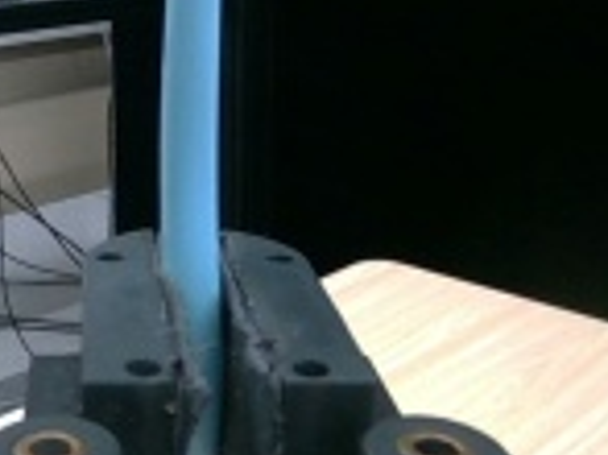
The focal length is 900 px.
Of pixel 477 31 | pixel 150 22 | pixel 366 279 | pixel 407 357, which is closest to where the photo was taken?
pixel 407 357

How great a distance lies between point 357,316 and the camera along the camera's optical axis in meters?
0.64

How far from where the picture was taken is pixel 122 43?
1373 millimetres

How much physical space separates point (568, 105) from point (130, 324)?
1.11 m

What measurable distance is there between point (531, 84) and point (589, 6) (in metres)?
0.11

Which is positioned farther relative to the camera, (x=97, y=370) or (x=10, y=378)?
(x=10, y=378)

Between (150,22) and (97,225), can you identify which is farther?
(97,225)

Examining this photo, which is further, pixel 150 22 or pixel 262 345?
pixel 150 22

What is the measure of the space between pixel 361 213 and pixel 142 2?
448 mm

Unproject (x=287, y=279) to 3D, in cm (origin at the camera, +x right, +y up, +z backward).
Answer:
(-0.2, -0.6, -10.5)

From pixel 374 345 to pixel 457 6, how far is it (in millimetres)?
734

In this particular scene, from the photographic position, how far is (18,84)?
1614mm

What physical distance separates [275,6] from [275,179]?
27.5 cm

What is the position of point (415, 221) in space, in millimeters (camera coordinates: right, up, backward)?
(148, 8, -1312)

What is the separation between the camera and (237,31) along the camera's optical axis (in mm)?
1392

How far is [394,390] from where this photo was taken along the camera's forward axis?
0.54m

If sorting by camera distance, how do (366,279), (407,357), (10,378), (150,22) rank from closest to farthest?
(407,357)
(366,279)
(150,22)
(10,378)

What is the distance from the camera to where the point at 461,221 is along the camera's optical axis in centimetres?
126.6

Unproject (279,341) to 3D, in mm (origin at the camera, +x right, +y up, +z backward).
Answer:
(-3, -11, -87)

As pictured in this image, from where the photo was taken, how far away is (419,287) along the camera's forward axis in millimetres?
686

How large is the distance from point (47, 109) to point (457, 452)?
1.69 m

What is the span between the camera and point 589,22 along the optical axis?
110.9 centimetres

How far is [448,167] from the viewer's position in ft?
4.15
